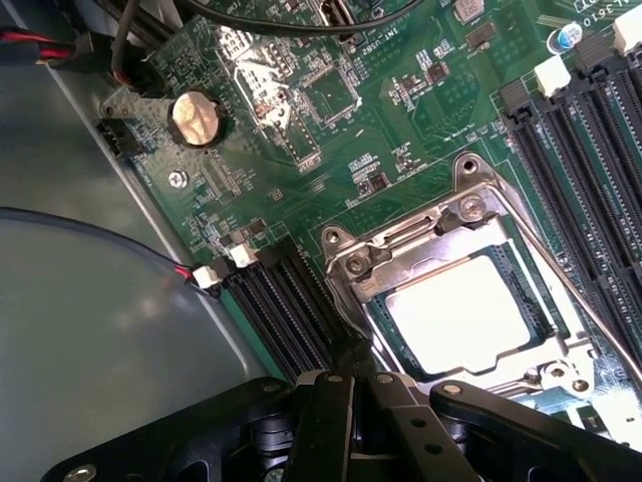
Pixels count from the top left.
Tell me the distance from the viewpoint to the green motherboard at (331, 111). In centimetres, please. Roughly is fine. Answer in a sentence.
The green motherboard at (331, 111) has a depth from the camera of 14 centimetres.
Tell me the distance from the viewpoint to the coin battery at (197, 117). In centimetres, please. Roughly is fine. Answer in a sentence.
The coin battery at (197, 117) has a depth from the camera of 15 centimetres.
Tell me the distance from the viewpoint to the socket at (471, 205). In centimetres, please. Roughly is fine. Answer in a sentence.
The socket at (471, 205) has a depth from the camera of 14 centimetres.
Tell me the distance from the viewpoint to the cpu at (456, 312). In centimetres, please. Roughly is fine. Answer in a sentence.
The cpu at (456, 312) has a depth from the camera of 15 centimetres.
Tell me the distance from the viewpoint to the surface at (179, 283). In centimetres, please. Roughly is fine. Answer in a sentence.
The surface at (179, 283) has a depth from the camera of 17 centimetres.
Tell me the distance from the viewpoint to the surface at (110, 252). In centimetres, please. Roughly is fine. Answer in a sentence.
The surface at (110, 252) has a depth from the camera of 15 centimetres.
